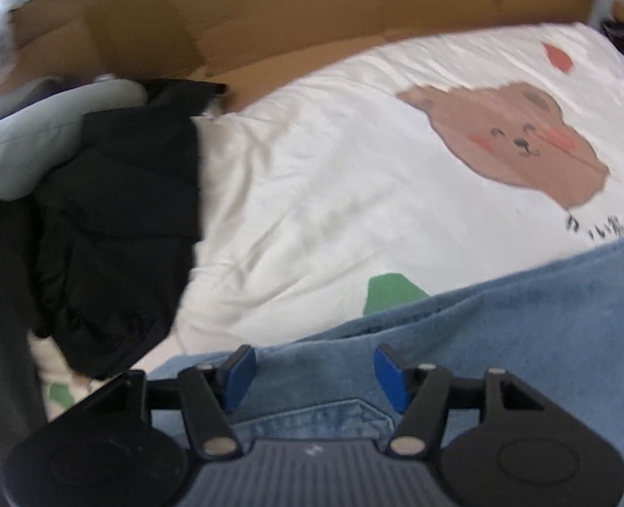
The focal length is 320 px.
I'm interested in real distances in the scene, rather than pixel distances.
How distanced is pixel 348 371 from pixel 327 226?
11.1cm

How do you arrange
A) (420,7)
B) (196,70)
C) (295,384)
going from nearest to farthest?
1. (295,384)
2. (420,7)
3. (196,70)

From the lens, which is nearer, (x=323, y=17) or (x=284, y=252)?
(x=284, y=252)

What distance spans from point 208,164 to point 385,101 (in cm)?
18.9

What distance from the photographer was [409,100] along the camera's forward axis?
29.1 cm

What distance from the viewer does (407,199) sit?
237 millimetres

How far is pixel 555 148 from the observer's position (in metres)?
0.24

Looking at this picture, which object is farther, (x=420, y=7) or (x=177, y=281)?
(x=420, y=7)

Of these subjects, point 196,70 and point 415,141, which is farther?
point 196,70

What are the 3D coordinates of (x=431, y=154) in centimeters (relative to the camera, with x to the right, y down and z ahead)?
(10.2, -8.6, 25.1)

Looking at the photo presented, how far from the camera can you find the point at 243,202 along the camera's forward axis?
0.27m

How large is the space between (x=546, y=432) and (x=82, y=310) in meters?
0.33

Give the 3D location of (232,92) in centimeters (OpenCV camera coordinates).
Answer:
(-11.4, -23.2, 40.5)

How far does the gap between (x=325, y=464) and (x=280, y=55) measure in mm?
520

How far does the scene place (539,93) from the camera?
0.28m

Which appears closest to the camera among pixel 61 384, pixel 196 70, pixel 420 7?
pixel 61 384

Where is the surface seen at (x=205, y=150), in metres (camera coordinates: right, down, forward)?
(-0.111, -0.109, 0.309)

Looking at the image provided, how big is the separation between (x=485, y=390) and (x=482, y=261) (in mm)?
151

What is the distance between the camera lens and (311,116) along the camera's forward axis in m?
0.30

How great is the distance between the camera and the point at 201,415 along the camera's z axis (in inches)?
2.49

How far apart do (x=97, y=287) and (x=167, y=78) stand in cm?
36.4

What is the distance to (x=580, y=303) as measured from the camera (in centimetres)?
16.8

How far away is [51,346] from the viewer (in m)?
0.23
